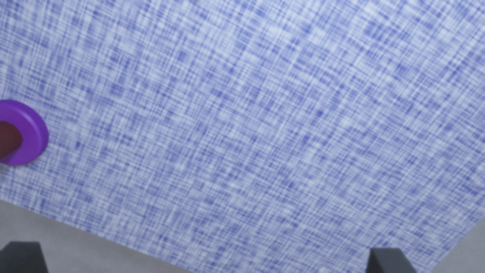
<question>How far off are the gripper fingertips from the spot at (70, 136)?
(A) 1454mm
(B) 2757mm
(C) 767mm
(D) 405mm</question>
<answer>D</answer>
<question>lateral delta fingertips to the spot at (264, 178)
(A) 44mm to the left
(B) 44mm to the right</question>
<answer>B</answer>
<question>How far is the spot at (264, 178) beyond where the jaws currently end, along the gripper axis?
(A) 209mm
(B) 325mm</question>
<answer>B</answer>
<question>Distance between end-effector fingertips and the spot at (217, 194)?
(A) 238mm
(B) 375mm</question>
<answer>B</answer>
